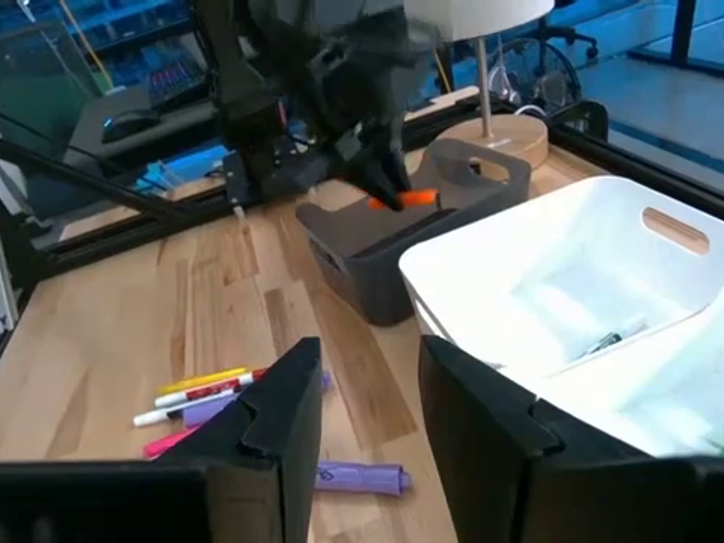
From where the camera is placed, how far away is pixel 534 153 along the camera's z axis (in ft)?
1.941

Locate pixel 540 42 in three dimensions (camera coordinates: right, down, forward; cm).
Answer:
(117.8, -151.5, 331.8)

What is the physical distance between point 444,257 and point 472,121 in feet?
1.163

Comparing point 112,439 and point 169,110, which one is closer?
point 112,439

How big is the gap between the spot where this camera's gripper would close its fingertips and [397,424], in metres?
0.258

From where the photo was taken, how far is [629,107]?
2.645 meters

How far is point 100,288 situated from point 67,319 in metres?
0.056

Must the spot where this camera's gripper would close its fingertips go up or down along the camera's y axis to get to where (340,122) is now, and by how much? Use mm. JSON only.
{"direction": "up", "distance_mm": 134}

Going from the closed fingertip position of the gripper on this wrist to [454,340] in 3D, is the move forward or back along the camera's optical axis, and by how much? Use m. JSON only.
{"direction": "forward", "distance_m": 0.194}

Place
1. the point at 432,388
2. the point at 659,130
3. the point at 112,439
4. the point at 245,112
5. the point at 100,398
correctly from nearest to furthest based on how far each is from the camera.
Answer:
the point at 432,388 → the point at 112,439 → the point at 100,398 → the point at 245,112 → the point at 659,130

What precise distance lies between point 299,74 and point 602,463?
36.0 centimetres

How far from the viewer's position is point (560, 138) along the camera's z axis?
630 mm

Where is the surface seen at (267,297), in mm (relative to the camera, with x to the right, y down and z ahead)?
(-100, 28, 512)

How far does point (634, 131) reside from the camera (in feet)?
7.942

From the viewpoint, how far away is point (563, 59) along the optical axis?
2836 mm

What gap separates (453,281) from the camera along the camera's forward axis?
0.404 m

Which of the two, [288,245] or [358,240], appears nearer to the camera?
[358,240]

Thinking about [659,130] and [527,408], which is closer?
[527,408]

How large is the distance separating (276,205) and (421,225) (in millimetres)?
234

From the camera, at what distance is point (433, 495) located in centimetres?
30.4

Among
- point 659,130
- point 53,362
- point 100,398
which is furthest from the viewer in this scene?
point 659,130

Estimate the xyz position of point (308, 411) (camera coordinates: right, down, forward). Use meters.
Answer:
(-0.009, 0.023, 0.081)

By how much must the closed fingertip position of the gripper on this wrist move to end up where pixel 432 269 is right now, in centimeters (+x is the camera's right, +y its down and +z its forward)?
(5.1, -2.0, 27.9)

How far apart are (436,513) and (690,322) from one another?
18.9cm

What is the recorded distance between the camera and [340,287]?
46.1 centimetres

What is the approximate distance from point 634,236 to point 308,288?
0.963 ft

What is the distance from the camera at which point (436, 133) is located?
0.736m
